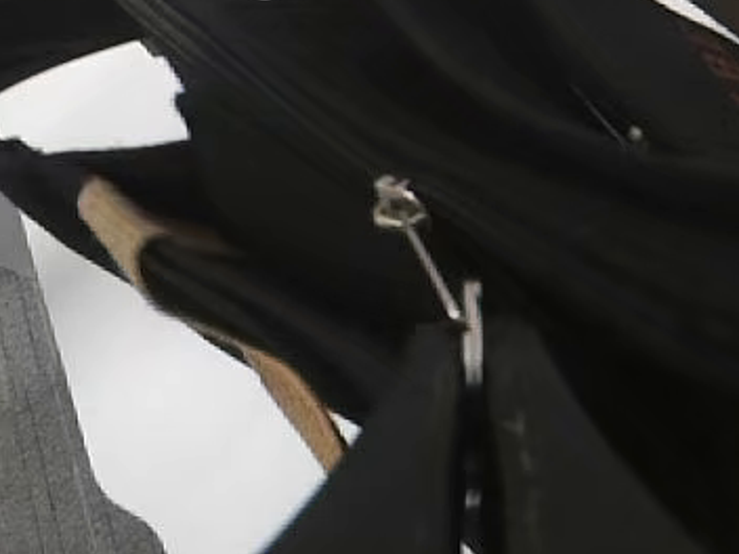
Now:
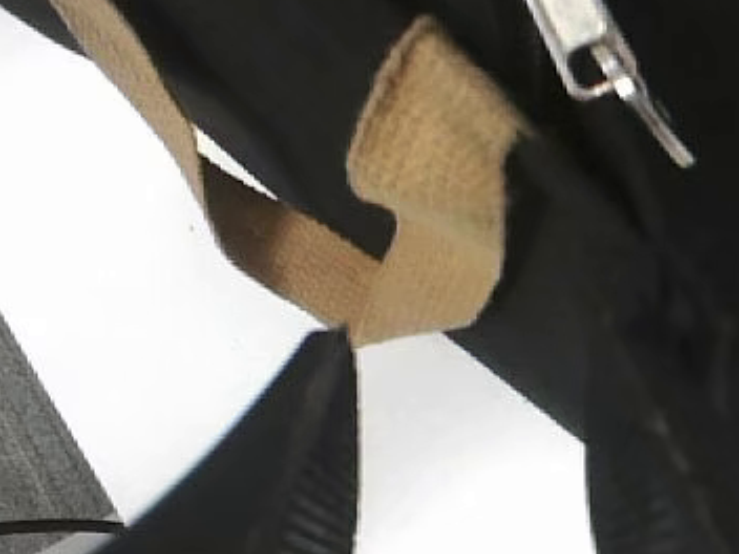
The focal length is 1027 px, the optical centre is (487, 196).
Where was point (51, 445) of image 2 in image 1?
out of view
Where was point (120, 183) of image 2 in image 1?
[253, 483]
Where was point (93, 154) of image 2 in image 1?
[231, 449]
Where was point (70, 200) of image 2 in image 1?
[204, 497]
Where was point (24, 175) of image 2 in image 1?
[165, 466]
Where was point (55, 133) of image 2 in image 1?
[199, 424]
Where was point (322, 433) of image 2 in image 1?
on the gripper
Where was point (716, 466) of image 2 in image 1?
on the gripper
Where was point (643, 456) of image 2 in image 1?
on the gripper
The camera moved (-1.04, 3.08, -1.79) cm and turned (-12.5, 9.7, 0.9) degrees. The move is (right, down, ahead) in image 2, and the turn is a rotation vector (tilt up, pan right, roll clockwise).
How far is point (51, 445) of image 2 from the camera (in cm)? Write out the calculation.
In image 1: out of view, so can't triangulate
Depth by eye ≈ 131.1 cm
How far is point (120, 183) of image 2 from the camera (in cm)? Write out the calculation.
In image 1: (253, 483)
Lens distortion: small
Without the rotation = (253, 483) rotated by (12.5, -9.7, -0.9) degrees = (76, 265)
Disparity in y = 265 − 183 = 82 px
Pixels from centre = 265 − 196 = 69 px
Depth = (focal length × move down − pixels from centre × move ahead) / disparity = (1027 × 3.08 − 69 × (-1.79)) / 82 = (3163.16 − (-123.51)) / 82 = 3286.67 / 82 = 40.1 cm
